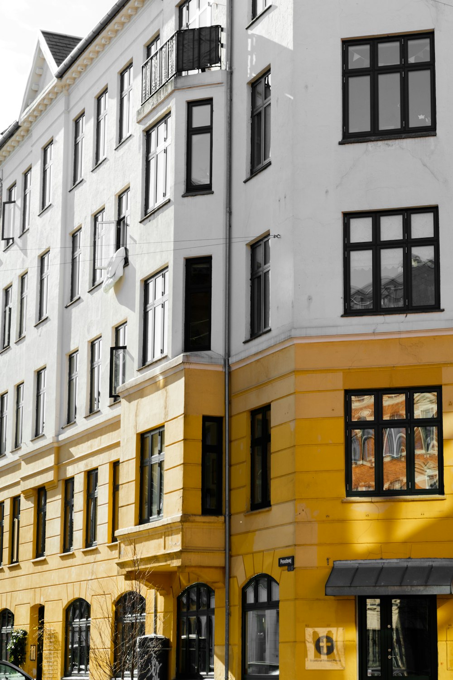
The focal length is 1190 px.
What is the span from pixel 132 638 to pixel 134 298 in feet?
31.1

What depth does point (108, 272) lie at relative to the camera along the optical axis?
33.5 metres

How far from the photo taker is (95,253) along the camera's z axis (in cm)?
3684

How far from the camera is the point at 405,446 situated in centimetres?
2403

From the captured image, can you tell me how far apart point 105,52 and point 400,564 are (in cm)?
2084

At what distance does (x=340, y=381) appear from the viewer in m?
24.6

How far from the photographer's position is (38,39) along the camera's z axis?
45.1 meters

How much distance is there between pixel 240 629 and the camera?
2597 centimetres

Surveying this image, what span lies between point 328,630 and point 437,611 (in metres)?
2.16

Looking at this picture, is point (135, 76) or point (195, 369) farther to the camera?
point (135, 76)

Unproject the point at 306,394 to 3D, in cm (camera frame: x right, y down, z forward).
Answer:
(166, 113, 2472)

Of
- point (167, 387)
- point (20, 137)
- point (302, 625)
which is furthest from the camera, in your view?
point (20, 137)

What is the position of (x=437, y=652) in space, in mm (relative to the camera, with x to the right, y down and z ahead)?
(4039, 5970, 22797)

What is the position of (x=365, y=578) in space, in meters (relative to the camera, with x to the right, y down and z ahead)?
(2.70, 4.61, 23.11)

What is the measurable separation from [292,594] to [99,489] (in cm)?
1147

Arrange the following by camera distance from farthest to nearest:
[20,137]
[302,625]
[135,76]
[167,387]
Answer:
[20,137] > [135,76] > [167,387] > [302,625]

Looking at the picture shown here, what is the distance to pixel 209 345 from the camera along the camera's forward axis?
2845 centimetres

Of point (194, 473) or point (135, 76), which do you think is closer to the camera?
point (194, 473)

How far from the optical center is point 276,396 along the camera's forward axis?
25.5m

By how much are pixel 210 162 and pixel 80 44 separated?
10917mm

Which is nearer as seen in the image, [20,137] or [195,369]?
[195,369]

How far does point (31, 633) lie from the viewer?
125 feet

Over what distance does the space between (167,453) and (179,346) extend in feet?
8.51
